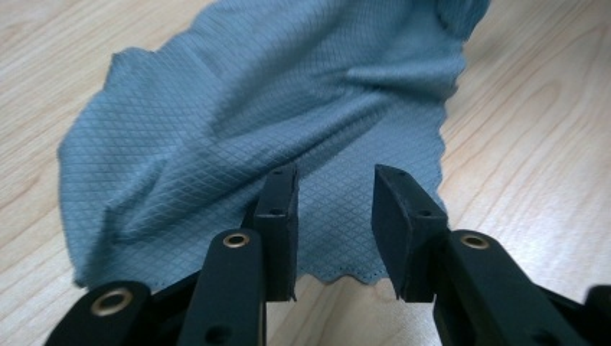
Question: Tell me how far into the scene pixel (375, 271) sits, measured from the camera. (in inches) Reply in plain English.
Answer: Approximately 4.2in.

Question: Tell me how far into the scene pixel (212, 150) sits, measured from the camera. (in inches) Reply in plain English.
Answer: Approximately 4.5in.

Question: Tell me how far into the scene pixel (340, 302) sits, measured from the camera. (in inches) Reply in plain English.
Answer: Approximately 4.1in.

